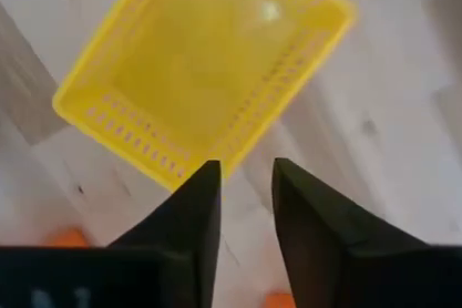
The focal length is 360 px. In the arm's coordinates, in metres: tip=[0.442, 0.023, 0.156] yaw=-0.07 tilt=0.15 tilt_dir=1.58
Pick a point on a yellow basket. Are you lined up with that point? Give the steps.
Yellow basket: at (203, 68)
Spot straight below the gripper: (231, 94)
Offset right in the picture ≈ -0.020 m
Offset up in the picture ≈ 0.019 m
Picture right, in the arm's axes = (cos(yaw), sin(yaw)) = (cos(-0.07), sin(-0.07)) = (0.998, -0.070)
Picture up, in the arm's axes = (-sin(yaw), cos(yaw)) = (0.070, 0.998)
Move = offset right × picture right + offset up × picture up = -0.020 × (0.998, -0.070) + 0.019 × (0.070, 0.998) = (-0.019, 0.020) m
Goal = tip + move = (0.442, 0.023) + (-0.019, 0.020) = (0.423, 0.043) m
Distance to move = √((-0.019)² + 0.020²) = 0.028 m
Lined up (within 0.02 m)? 0.028 ≥ 0.02, so no
